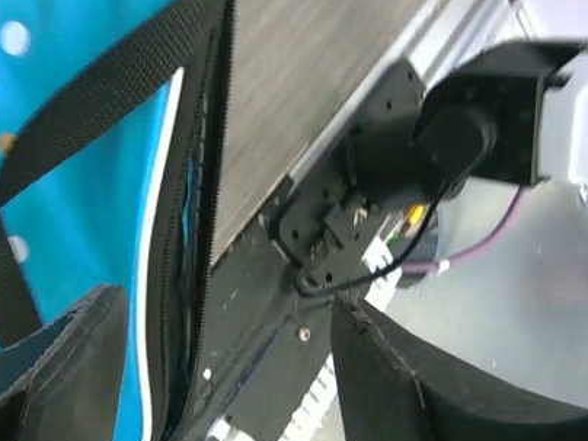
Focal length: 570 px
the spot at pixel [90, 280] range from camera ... 8 in.
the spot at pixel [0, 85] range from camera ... 8 in.
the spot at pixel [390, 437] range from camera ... 4 in.
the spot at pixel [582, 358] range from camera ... 25 in.
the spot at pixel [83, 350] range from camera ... 4 in.
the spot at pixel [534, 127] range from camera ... 12 in.
